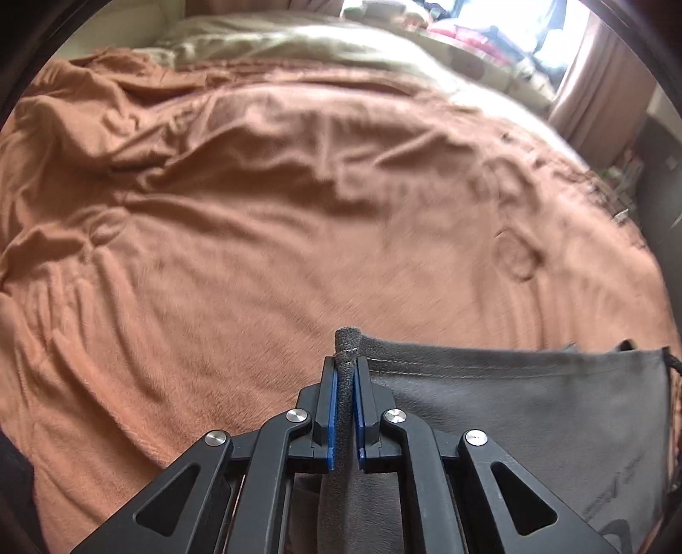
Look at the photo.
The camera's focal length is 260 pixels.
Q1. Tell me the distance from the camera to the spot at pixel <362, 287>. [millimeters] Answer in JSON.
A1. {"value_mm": 166}

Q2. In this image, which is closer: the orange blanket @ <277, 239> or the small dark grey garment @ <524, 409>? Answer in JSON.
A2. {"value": "small dark grey garment"}

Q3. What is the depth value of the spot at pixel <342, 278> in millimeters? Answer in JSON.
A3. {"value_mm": 167}

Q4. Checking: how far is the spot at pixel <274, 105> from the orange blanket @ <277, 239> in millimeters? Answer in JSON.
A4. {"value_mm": 177}

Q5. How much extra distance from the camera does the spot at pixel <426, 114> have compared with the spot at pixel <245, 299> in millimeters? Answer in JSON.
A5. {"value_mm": 134}

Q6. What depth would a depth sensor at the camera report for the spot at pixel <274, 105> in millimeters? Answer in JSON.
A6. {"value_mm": 224}

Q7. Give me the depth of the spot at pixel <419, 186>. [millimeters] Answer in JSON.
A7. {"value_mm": 220}

